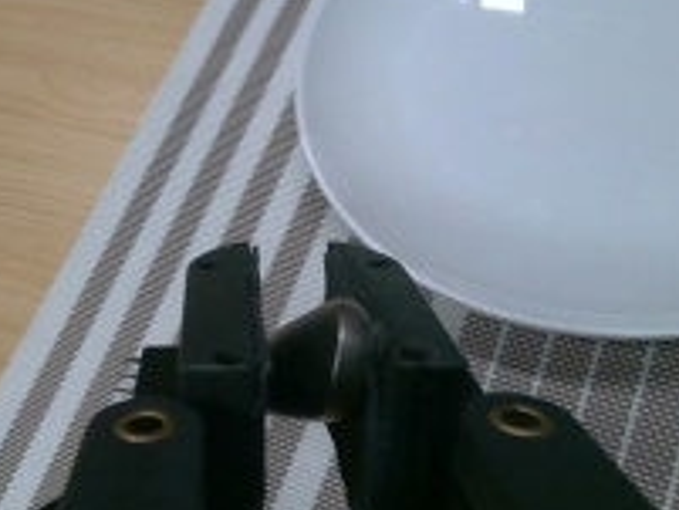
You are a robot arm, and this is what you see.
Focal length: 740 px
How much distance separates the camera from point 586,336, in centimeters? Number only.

20.7

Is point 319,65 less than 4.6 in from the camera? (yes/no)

No

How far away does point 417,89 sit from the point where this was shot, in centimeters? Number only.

27.2

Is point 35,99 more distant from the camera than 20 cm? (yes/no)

Yes

